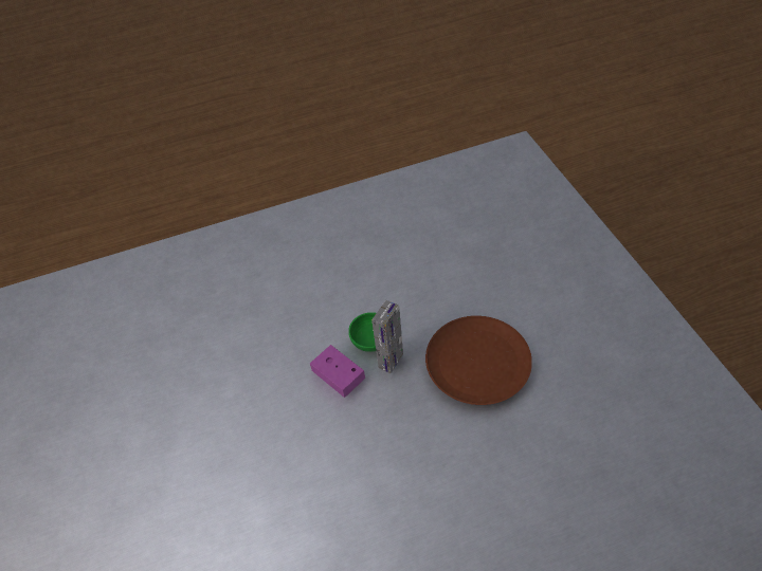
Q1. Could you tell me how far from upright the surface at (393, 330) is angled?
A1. around 0°

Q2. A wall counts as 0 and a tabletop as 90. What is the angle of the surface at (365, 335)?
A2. around 90°

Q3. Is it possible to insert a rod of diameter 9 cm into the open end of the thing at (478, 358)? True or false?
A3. true

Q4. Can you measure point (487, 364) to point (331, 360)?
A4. around 26 cm

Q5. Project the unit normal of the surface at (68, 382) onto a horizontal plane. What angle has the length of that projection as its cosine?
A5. around 90°

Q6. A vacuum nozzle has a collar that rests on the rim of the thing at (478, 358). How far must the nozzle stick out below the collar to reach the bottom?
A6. around 1 cm

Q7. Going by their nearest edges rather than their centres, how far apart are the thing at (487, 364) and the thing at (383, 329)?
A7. around 4 cm

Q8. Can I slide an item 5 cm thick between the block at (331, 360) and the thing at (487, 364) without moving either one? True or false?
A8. true

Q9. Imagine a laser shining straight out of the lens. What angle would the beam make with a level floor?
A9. around 51°

